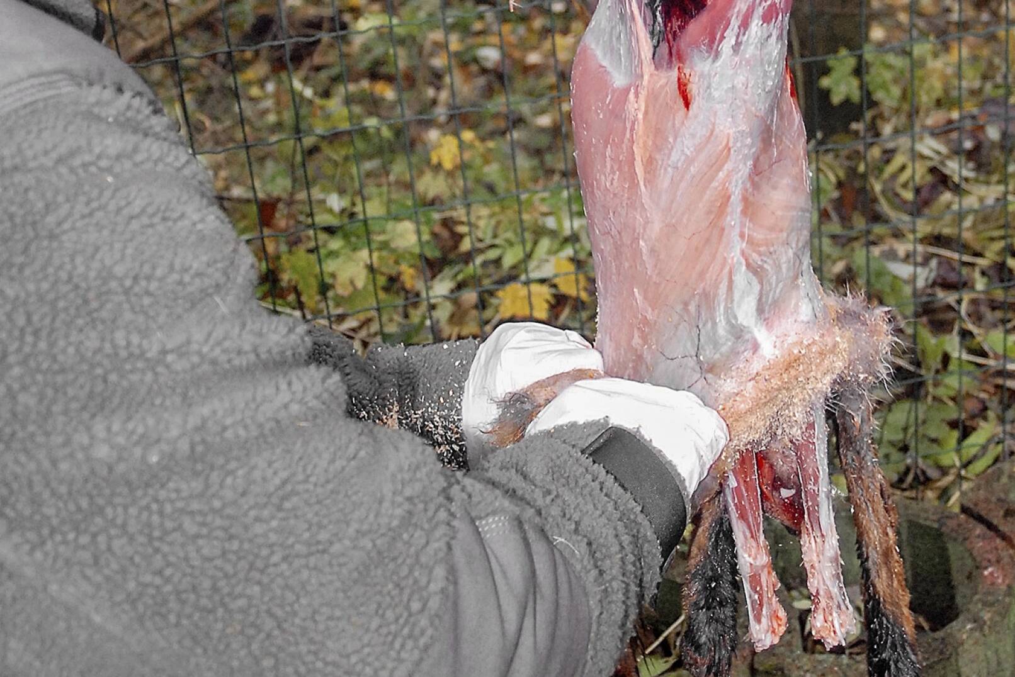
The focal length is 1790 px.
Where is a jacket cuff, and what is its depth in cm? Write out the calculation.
Pixel: (645, 483)
Opposite edges: (606, 430), (681, 536)
Apparent size = sqrt((681 - 606)^2 + (536 - 430)^2) = 130 px
Physical size: about 7.5 cm
Distance = focal length * physical size / apparent size = 1790 * 7.5 / 130 = 103.3 cm
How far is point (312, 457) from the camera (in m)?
0.88
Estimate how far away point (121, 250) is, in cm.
84.9
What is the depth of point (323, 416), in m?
0.89
